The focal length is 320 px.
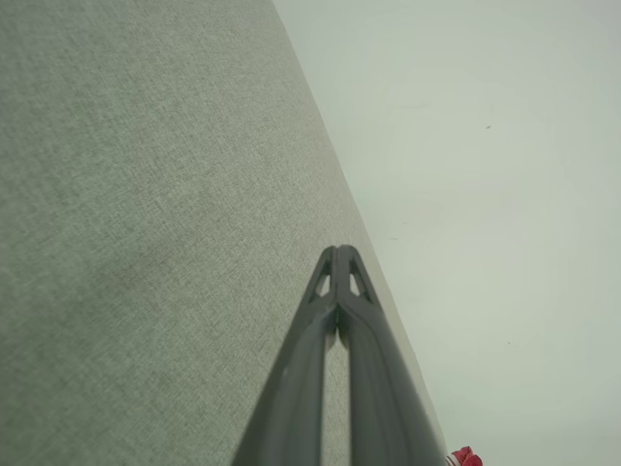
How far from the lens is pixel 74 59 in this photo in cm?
13.2

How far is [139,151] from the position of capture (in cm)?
14.6

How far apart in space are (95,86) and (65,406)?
0.12 metres

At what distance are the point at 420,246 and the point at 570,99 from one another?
35.7cm

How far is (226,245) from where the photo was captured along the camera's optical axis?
0.17m

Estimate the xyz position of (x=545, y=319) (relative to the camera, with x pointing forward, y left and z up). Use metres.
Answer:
(0.649, -0.523, -0.192)

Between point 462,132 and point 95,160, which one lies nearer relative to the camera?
point 95,160

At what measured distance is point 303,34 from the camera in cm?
54.0

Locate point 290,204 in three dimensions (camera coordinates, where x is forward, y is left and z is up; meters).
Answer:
(0.243, 0.015, 0.021)

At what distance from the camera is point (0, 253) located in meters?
0.10

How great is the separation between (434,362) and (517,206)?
0.45 metres

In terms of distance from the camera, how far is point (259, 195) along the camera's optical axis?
0.21 m

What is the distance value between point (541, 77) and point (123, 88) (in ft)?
1.92

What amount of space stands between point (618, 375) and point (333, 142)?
0.85m

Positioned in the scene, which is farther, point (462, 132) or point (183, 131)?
point (462, 132)

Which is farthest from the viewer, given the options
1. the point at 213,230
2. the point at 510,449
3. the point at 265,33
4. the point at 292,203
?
the point at 510,449

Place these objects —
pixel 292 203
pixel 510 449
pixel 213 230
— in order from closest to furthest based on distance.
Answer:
pixel 213 230, pixel 292 203, pixel 510 449

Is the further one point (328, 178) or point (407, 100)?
point (407, 100)

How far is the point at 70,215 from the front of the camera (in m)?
0.12

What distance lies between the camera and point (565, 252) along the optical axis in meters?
0.58

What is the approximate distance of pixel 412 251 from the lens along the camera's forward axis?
2.175ft

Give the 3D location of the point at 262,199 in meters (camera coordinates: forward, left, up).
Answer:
(0.214, 0.032, 0.022)

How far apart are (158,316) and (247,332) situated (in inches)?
2.04
